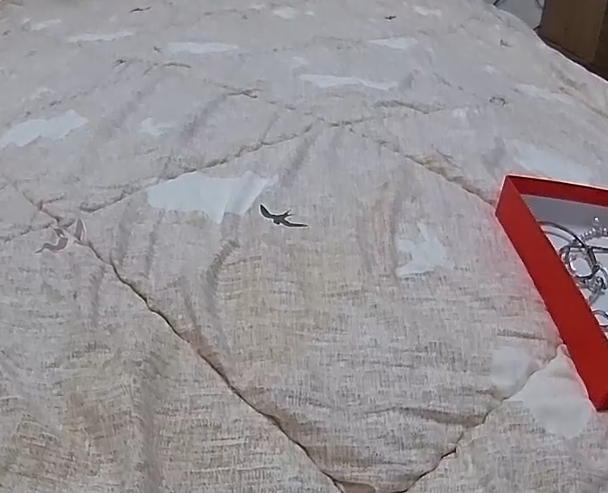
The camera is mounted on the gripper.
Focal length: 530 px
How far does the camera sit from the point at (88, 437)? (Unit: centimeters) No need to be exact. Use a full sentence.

In this image, the depth of the point at (88, 437) is roughly 23 cm.

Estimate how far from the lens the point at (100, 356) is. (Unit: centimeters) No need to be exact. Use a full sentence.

The camera is separated from the point at (100, 356) by 27 cm.

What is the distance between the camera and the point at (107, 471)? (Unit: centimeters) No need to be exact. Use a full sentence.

Along the camera's viewing axis, the point at (107, 471) is 22 cm out.

